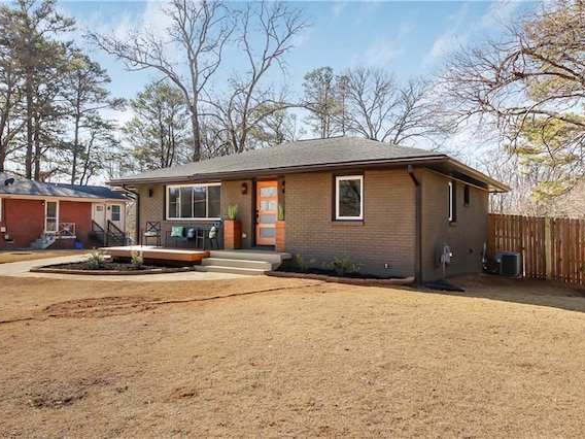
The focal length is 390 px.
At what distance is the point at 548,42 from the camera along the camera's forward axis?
9.98 metres

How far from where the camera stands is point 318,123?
88.9 feet

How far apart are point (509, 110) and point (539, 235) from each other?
3658 mm

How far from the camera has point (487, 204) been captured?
13.7 meters

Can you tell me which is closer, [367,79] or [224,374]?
[224,374]

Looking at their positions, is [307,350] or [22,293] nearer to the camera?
[307,350]

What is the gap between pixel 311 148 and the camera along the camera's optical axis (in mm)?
12154

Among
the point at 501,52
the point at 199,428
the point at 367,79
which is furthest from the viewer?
the point at 367,79

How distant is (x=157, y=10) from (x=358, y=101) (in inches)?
547

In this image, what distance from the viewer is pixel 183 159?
3089 cm

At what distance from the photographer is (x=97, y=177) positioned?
33.3m

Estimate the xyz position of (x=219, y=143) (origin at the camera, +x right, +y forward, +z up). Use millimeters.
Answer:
(-5434, 29043, 5658)

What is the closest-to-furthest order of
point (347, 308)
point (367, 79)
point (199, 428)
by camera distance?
1. point (199, 428)
2. point (347, 308)
3. point (367, 79)

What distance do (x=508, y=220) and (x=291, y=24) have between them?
18.0 metres

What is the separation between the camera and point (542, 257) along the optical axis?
11174mm

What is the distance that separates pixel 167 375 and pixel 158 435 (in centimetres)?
94

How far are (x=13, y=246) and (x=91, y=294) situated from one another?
16.3 m

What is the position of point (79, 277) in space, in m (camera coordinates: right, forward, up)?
(-5.19, 9.41, -1.42)

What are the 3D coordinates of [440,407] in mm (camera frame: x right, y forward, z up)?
(1030, 2741, -1311)

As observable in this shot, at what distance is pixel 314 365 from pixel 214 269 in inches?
281

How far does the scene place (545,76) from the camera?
11.4 metres

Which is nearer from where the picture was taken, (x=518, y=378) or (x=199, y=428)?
(x=199, y=428)

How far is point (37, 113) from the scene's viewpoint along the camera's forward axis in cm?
2723
